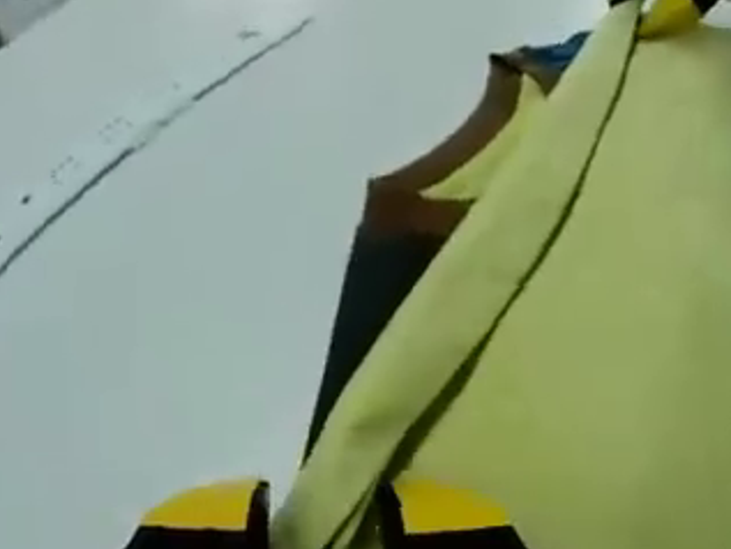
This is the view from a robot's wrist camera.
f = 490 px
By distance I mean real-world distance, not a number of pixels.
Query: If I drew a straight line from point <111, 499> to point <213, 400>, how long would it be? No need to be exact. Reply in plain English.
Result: Somewhere around 2 in.
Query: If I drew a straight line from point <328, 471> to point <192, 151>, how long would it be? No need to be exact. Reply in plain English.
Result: Somewhere around 8 in.
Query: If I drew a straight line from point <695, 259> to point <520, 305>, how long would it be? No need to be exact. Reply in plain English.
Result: Somewhere around 3 in.
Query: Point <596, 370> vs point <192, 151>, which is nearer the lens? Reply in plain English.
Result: It looks like point <596, 370> is nearer.
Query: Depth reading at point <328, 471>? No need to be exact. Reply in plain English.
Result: 4 in.
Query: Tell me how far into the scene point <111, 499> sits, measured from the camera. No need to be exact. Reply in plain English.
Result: Looks like 5 in.
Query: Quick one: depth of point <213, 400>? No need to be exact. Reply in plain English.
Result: Point <213, 400> sits about 6 in away.
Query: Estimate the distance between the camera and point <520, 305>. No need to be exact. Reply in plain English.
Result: The depth is 6 in.
